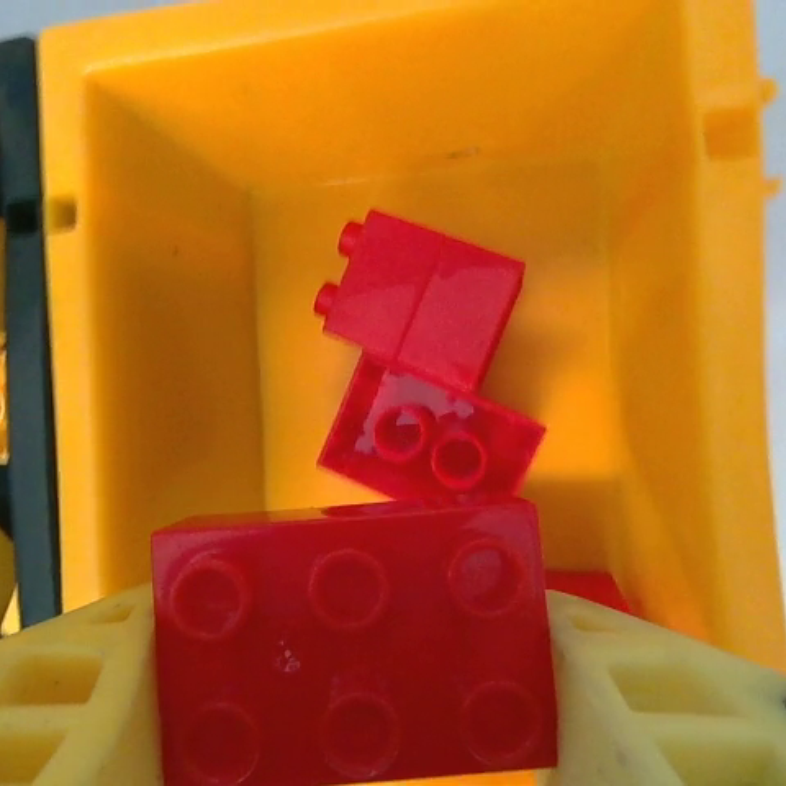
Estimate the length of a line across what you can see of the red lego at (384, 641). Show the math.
Real size: about 4.5 cm
Edge pixels: (157, 658), (548, 629)
Size in pixels = sqrt((548 - 157)^2 + (658 - 629)^2) = 392 px
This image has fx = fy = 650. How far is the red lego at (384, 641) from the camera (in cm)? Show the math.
Distance from the camera = focal length * real size / size in pixels = 650 * 4.5 / 392 = 7.5 cm
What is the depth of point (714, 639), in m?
0.097
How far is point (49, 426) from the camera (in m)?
0.120
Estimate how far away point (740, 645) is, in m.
0.094
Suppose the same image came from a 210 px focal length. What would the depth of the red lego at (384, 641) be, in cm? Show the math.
Distance from the camera = focal length * real size / size in pixels = 210 * 4.5 / 392 = 2.4 cm
